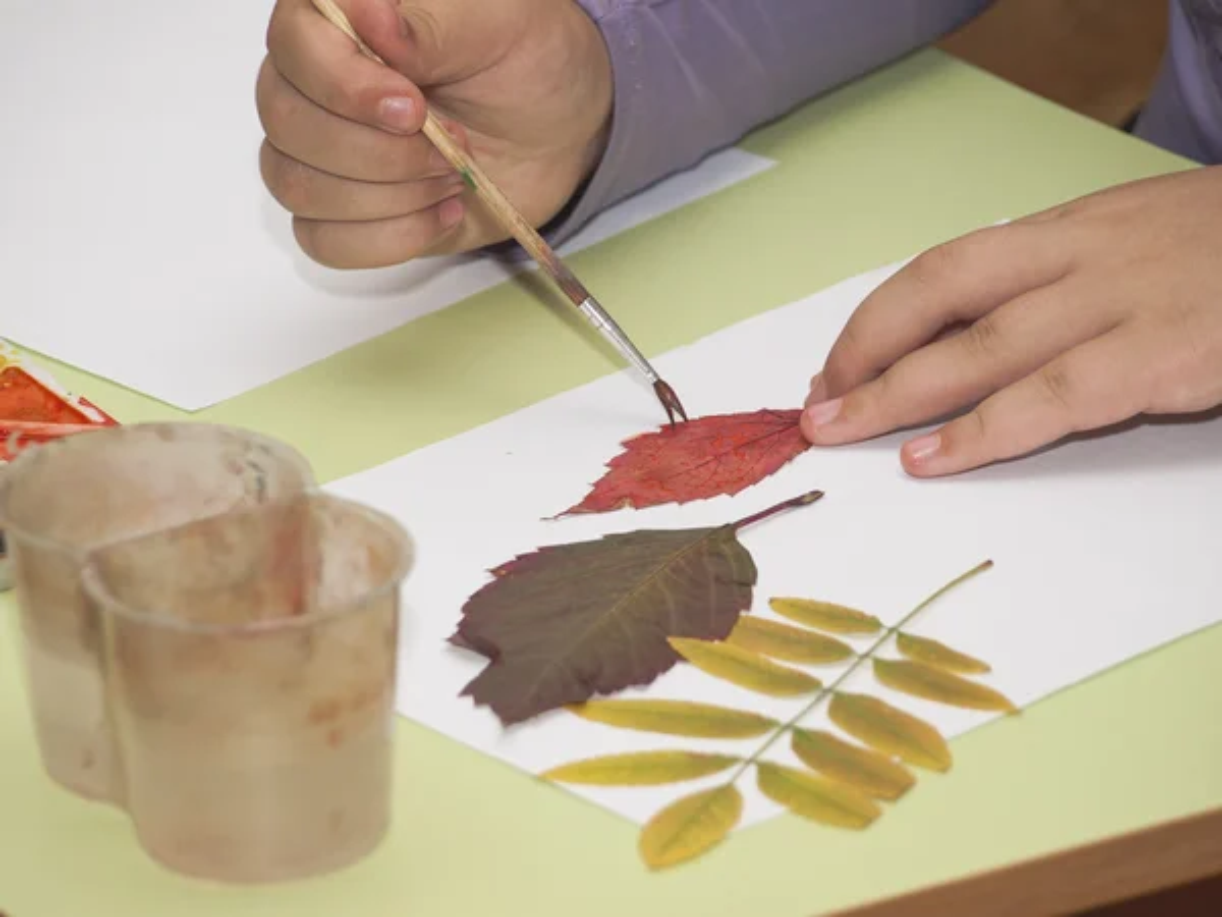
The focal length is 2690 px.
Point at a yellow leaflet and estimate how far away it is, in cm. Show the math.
Location: (677, 718)
Opposite edges: (569, 708), (776, 726)
Size in pixels = √((776 − 569)² + (726 − 708)²) = 208 px
True size ≈ 4.5 cm
Depth = focal length × true size ÷ size in pixels = 2690 × 4.5 ÷ 208 = 58.2 cm
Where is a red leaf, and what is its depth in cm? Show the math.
Location: (601, 614)
Opposite edges: (463, 691), (817, 496)
Size in pixels = √((817 − 463)² + (691 − 496)²) = 404 px
True size ≈ 9.2 cm
Depth = focal length × true size ÷ size in pixels = 2690 × 9.2 ÷ 404 = 61.3 cm
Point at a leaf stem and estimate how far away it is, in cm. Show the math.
Location: (852, 669)
Opposite edges: (728, 781), (990, 561)
Size in pixels = √((990 − 728)² + (781 − 561)²) = 342 px
True size ≈ 7.5 cm
Depth = focal length × true size ÷ size in pixels = 2690 × 7.5 ÷ 342 = 59.0 cm
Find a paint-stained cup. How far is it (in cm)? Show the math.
Location: (255, 685)
Opposite edges: (247, 881), (267, 506)
Size in pixels = √((267 − 247)² + (881 − 506)²) = 376 px
True size ≈ 7.3 cm
Depth = focal length × true size ÷ size in pixels = 2690 × 7.3 ÷ 376 = 52.2 cm
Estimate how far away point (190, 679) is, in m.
0.507
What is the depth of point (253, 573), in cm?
53.6
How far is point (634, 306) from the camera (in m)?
0.770
